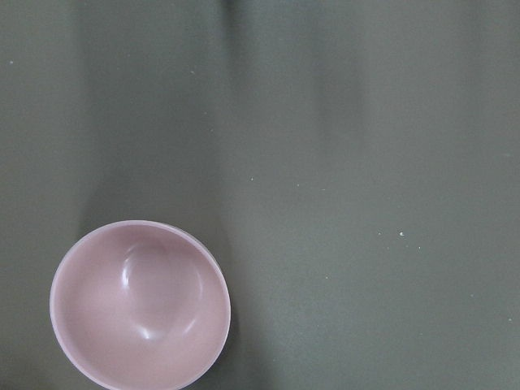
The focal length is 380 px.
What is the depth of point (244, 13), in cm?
30.8
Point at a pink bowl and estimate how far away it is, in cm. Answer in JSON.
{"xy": [141, 309], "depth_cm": 32.8}
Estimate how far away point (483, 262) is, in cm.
32.3
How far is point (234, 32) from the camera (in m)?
0.31
